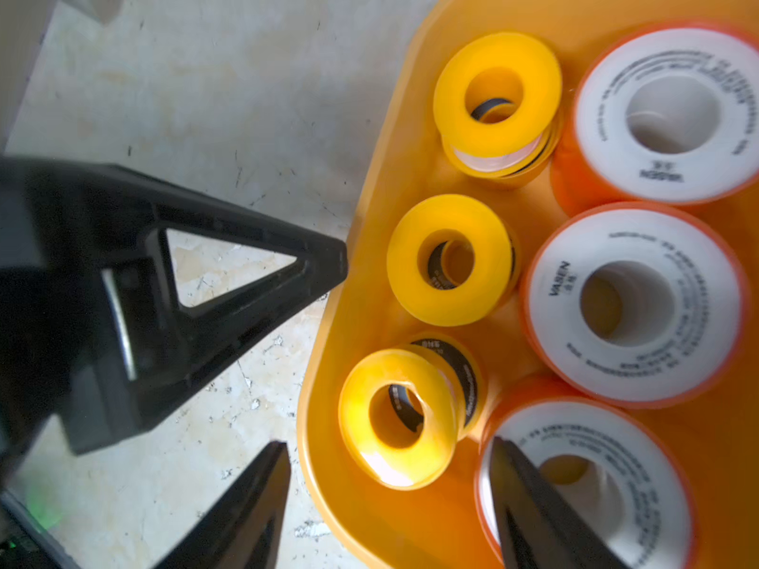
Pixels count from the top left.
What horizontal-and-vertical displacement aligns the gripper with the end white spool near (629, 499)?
right: 0.084 metres / down: 0.022 metres
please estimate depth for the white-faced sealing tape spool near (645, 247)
0.116 metres
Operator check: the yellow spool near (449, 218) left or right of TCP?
right
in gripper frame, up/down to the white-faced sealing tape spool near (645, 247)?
up: 0.045 metres
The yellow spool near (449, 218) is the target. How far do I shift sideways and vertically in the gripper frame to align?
right: 0.031 metres / up: 0.047 metres
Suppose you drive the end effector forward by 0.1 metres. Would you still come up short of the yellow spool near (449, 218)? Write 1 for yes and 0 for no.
0
